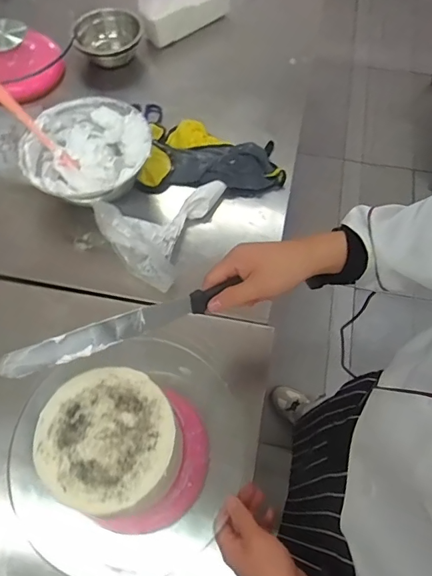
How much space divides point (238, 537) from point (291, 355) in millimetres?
989

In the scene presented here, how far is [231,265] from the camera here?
0.49m

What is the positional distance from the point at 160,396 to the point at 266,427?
947 mm

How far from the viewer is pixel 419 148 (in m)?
2.07

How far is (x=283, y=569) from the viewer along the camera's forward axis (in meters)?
0.48

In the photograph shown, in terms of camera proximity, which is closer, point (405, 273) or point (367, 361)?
point (405, 273)

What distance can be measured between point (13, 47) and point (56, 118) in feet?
0.78

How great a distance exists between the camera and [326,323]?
144.1cm

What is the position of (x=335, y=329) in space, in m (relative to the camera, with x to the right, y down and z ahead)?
(0.375, 0.129, 1.439)

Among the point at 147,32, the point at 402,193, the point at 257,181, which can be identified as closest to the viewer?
the point at 257,181

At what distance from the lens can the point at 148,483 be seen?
459 mm

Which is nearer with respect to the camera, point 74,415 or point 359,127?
point 74,415

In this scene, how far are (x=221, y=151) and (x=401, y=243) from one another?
476 mm

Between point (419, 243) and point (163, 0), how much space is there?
84.6cm

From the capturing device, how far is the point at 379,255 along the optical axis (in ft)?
1.54

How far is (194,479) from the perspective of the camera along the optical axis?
0.57 metres

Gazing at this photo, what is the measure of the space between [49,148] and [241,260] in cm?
51.7

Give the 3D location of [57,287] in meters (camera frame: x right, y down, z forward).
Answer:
(-0.271, -0.002, 0.776)

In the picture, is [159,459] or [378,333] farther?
[378,333]

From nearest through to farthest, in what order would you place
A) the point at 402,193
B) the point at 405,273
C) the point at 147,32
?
the point at 405,273 < the point at 147,32 < the point at 402,193

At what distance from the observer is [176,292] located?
0.78 m

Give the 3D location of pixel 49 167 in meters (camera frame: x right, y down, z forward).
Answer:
(-0.303, -0.221, 0.831)

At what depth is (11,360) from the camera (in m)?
0.42
